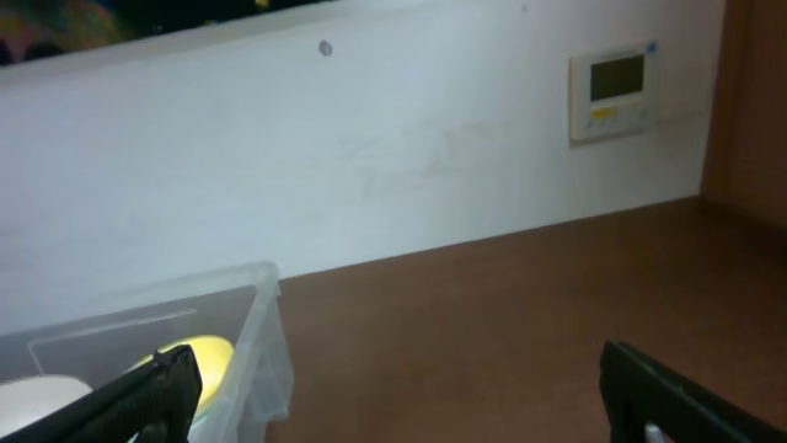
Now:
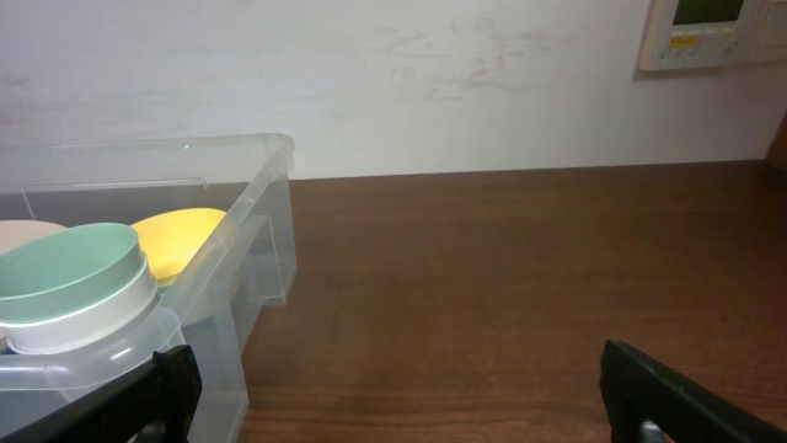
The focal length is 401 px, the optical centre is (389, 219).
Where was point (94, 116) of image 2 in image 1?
[87, 250]
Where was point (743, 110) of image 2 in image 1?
[669, 158]
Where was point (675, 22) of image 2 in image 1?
[592, 99]
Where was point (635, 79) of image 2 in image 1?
[571, 147]
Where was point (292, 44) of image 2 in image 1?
[264, 163]
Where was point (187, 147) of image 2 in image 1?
[181, 282]
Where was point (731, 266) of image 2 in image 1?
[679, 312]
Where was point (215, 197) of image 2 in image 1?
[210, 320]
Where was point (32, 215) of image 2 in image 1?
[39, 368]
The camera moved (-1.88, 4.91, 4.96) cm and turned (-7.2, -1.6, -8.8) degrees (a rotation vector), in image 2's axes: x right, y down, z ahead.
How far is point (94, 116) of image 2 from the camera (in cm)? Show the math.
Match in image 1: (87, 250)
Lens distortion: small
Without the rotation = (87, 250) rotated by (7.2, 1.6, 8.8) degrees = (105, 155)
Shift in y = 155 - 116 = 39 px
Pixels from centre = 155 - 219 = -64 px
Depth = (focal length · move down - pixels from centre · move ahead) / shift = (401 · 4.91 - (-64) · 4.96) / 39 = (1968.91 - (-317.44)) / 39 = 2286.35 / 39 = 58.6 cm
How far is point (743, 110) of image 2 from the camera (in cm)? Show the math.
Match in image 1: (669, 158)
Lens distortion: small
Without the rotation = (669, 158) rotated by (7.2, 1.6, 8.8) degrees = (702, 150)
Shift in x = 702 - 743 = -41 px
Pixels from centre = 702 - 389 = 313 px
Depth = (focal length · move right - pixels from centre · move ahead) / shift = (401 · (-1.88) - 313 · 4.96) / (-41) = (-753.88 - 1552.48) / (-41) = -2306.36 / (-41) = 56.3 cm
